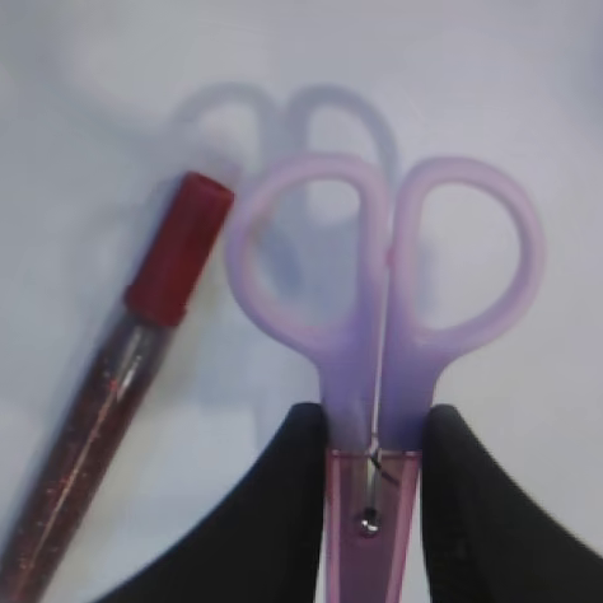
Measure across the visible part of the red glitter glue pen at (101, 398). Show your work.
True span ≈ 1.4 cm
Edges: (80, 388), (134, 414)
Span in the image = √((134 − 80)² + (414 − 388)²) = 60 px
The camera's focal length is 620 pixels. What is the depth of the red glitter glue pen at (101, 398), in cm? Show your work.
Distance from the camera = focal length × true span / span in the image = 620 × 1.4 / 60 = 14.5 cm
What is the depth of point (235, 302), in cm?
14.9
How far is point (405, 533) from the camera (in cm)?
12.3
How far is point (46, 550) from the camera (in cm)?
15.3
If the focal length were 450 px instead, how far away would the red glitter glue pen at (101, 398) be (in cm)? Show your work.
Distance from the camera = focal length × true span / span in the image = 450 × 1.4 / 60 = 10.5 cm
